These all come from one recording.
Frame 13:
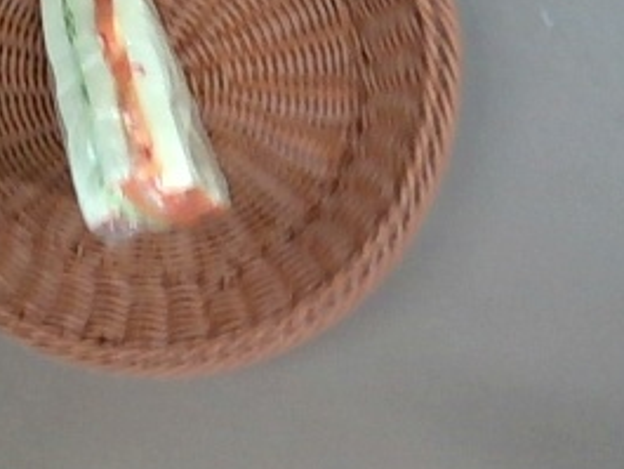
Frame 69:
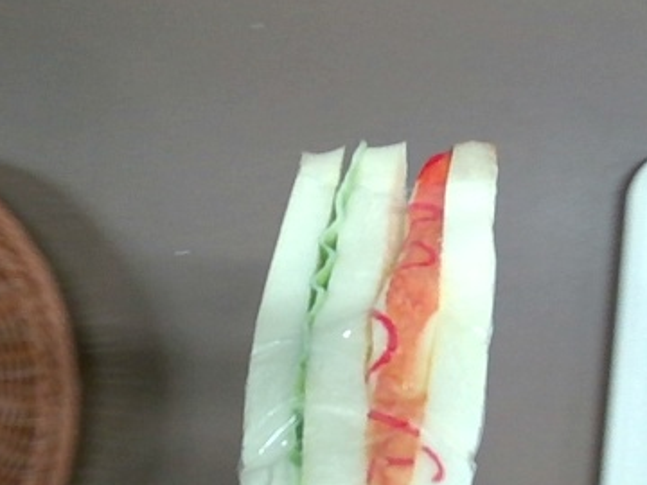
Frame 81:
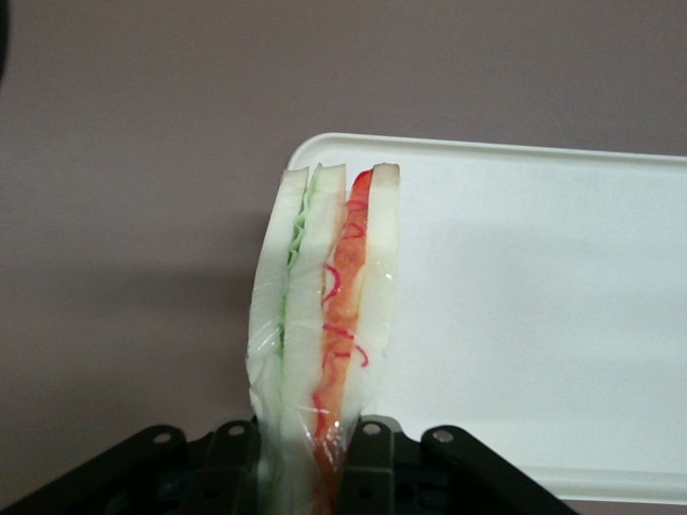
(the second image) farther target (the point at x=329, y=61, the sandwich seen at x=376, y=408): the point at x=329, y=61
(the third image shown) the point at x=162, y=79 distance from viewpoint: 30 cm
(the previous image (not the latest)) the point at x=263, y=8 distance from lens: 43 cm
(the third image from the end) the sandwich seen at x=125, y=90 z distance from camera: 38 cm
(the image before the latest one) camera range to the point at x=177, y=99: 44 cm
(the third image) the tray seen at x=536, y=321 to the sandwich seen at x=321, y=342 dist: 24 cm
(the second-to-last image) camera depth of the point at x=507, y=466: 40 cm
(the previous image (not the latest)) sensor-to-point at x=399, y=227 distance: 17 cm
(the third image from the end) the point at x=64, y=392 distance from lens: 53 cm
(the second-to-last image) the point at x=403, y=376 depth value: 14 cm
